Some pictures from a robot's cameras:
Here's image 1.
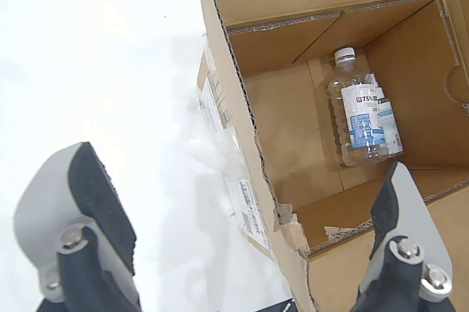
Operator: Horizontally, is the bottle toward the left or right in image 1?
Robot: Right.
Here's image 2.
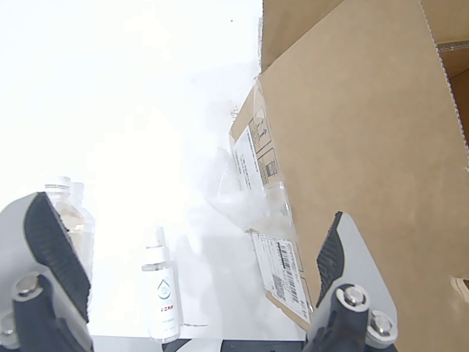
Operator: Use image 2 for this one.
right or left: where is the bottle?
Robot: Left.
